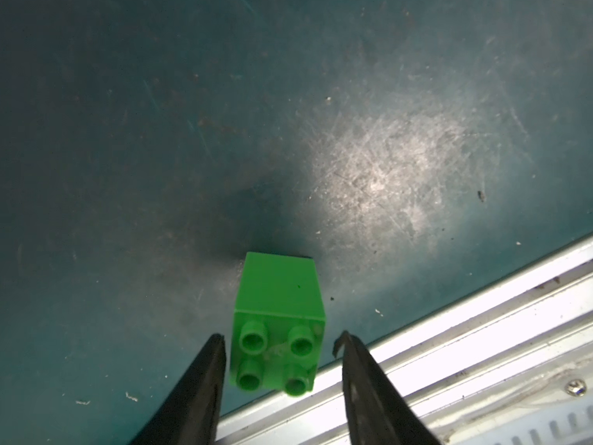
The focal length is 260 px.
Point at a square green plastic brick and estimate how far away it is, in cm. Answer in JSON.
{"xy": [280, 316], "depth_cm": 8.3}
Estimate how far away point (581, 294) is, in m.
0.129
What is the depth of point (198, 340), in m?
0.134
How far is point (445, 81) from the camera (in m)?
0.099
